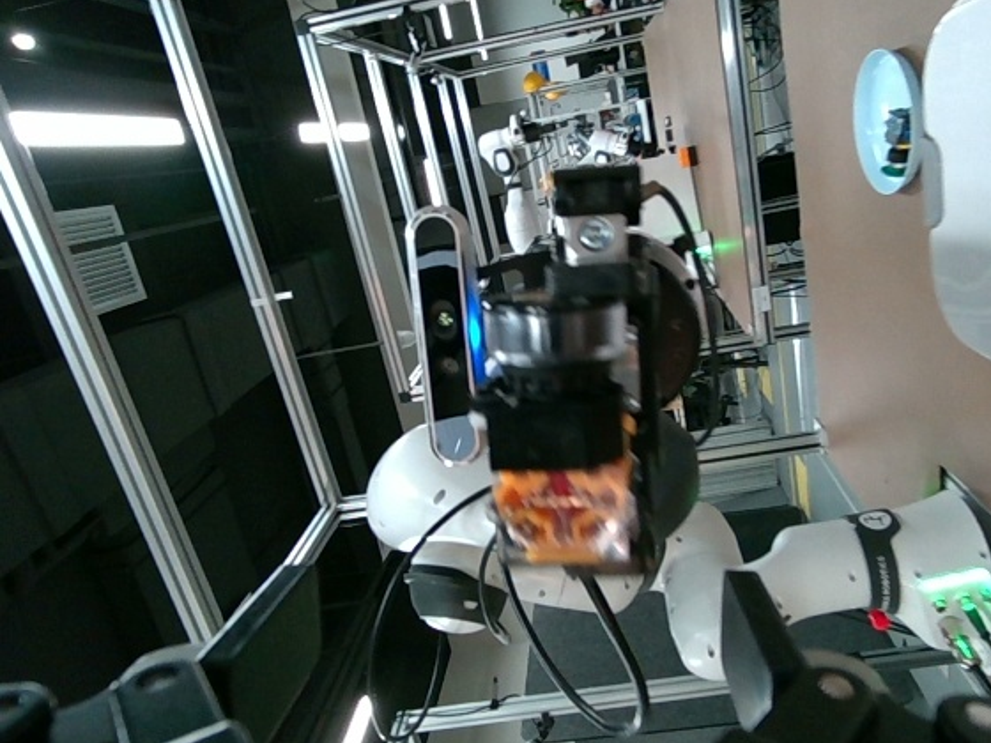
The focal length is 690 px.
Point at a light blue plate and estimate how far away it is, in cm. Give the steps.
Pixel: (887, 89)
Endpoints: (887, 50), (887, 193)
Span in pixels = 193 - 50 = 143 px
Actual span: about 18.2 cm
Depth = focal length * actual span / span in pixels = 690 * 18.2 / 143 = 87.8 cm
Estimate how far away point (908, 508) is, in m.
0.89
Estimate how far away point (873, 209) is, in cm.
103.8
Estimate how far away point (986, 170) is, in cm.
42.2
